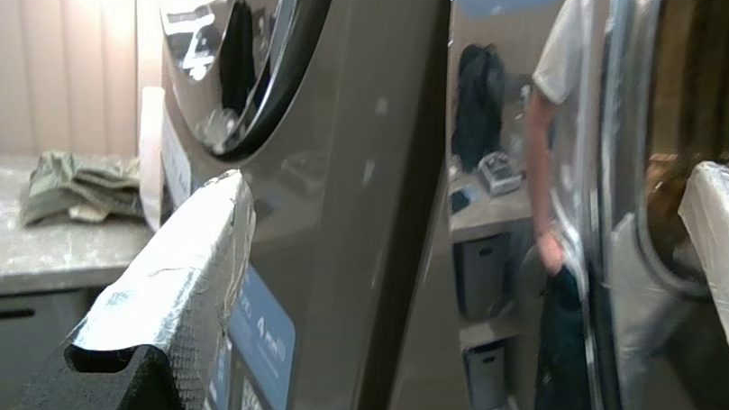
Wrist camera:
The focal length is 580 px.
Relative to the camera, is point (236, 72) nearer than point (42, 209)? Yes or no?

yes

Could you check if point (307, 378) is closer to the camera than 0.3 m? Yes or no?

no

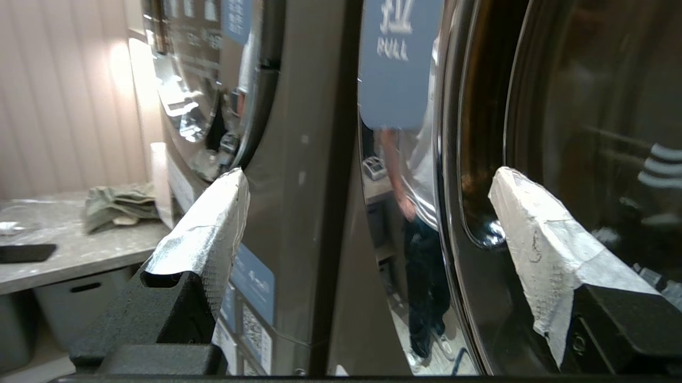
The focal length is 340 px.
Relative to the camera, is point (285, 345) nearer than point (200, 138)? Yes or no?

yes

Could you check if point (165, 90) is closer to the camera than 2 m? Yes or no?

yes

